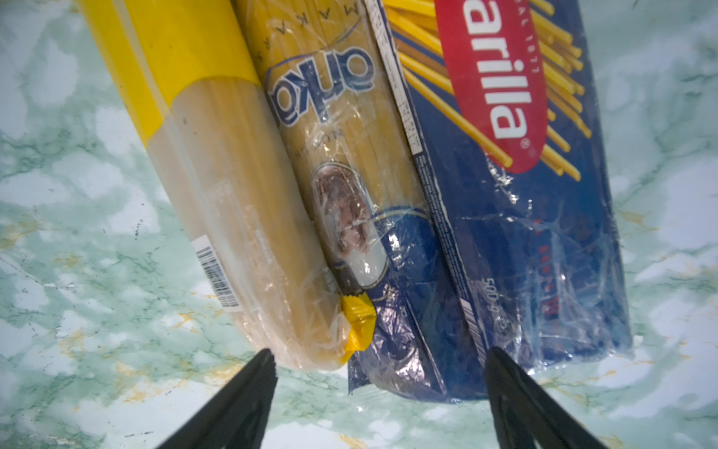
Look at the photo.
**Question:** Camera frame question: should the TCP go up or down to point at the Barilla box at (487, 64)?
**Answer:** up

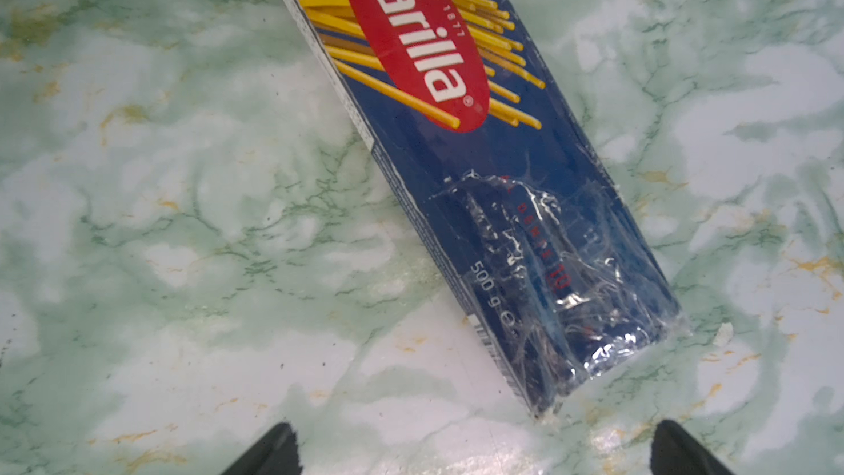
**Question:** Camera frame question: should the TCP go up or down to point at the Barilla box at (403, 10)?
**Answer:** up

